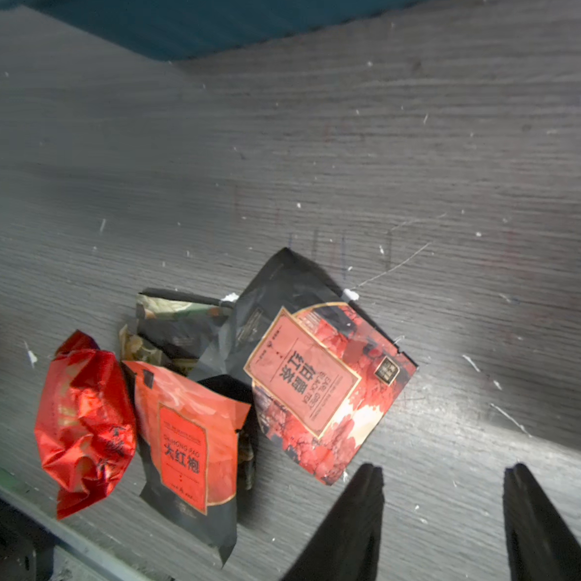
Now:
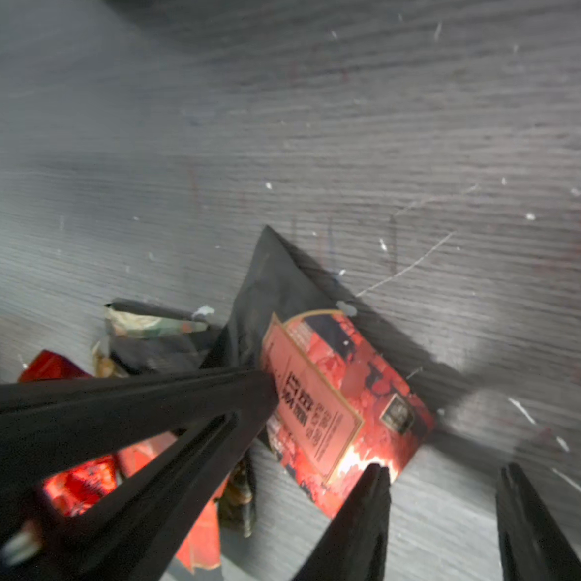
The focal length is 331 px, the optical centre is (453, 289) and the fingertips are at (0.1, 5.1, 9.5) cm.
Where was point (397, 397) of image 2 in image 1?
[387, 357]
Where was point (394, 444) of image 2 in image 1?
[382, 392]
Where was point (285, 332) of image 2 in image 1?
[293, 321]
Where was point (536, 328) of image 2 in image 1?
[481, 306]
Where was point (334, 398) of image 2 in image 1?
[336, 365]
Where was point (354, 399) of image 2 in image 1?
[354, 363]
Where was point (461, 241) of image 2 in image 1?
[434, 248]
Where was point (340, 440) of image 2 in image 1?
[337, 396]
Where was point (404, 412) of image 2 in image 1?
[392, 367]
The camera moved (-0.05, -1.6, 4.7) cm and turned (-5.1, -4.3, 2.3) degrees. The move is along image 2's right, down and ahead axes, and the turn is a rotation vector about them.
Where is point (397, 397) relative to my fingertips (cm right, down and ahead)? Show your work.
Same point in image 1: (387, 357)
Lens distortion: small
Without the rotation = (387, 357) rotated by (5.1, 4.3, -2.3) degrees = (415, 328)
Parallax in y = 328 − 397 = -69 px
Pixels from centre = 328 − 289 = 39 px
Depth = (focal length × move down − pixels from centre × move ahead) ÷ parallax = (331 × (-1.6) − 39 × 4.7) ÷ (-69) = (-529.6 − 183.3) ÷ (-69) = -712.9 ÷ (-69) = 10.3 cm
Right of the camera ≈ -1.7 cm
Down from the camera ≈ 3.1 cm
Offset = (right, down, depth) − fingertips = (-1.7, 3.1, 10.3) − (0.1, 5.1, 9.5) = (-1.8, -2.0, 0.8) cm
If I closed now, would that point be between the fingertips? no
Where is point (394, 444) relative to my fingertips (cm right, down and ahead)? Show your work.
Same point in image 1: (382, 392)
Lens distortion: small
Without the rotation = (382, 392) rotated by (5.1, 4.3, -2.3) degrees = (412, 362)
Parallax in y = 362 − 444 = -82 px
Pixels from centre = 362 − 289 = 73 px
Depth = (focal length × move down − pixels from centre × move ahead) ÷ parallax = (331 × (-1.6) − 73 × 4.7) ÷ (-82) = (-529.6 − 343.1) ÷ (-82) = -872.7 ÷ (-82) = 10.6 cm
Right of the camera ≈ -1.9 cm
Down from the camera ≈ 4.6 cm
Offset = (right, down, depth) − fingertips = (-1.9, 4.6, 10.6) − (0.1, 5.1, 9.5) = (-2.0, -0.5, 1.1) cm
If I closed now, would that point be between the fingertips? maybe
